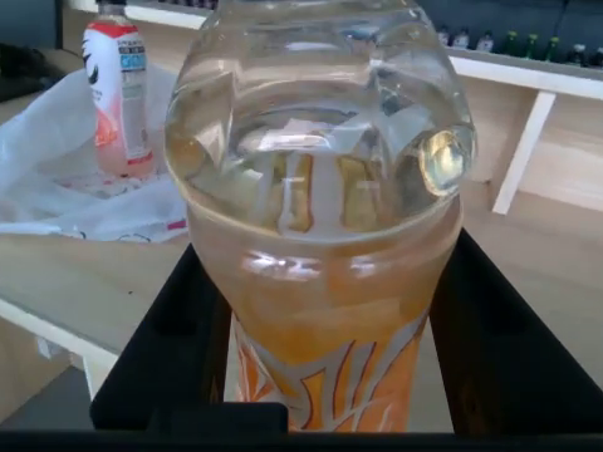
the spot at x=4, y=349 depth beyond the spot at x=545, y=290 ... 28 inches
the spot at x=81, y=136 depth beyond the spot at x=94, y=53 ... 3 inches
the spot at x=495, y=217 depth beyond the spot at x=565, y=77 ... 3 inches
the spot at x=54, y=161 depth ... 20 inches
